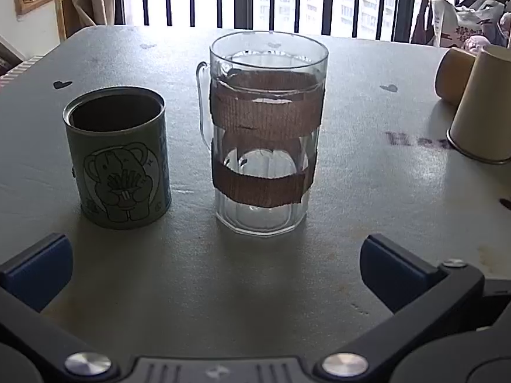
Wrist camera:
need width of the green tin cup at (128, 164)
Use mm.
65mm
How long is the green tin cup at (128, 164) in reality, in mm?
106mm
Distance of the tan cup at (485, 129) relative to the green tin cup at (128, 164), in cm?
33.3cm
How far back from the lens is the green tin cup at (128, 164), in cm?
28.4cm
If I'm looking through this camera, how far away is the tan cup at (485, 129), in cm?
36.8cm
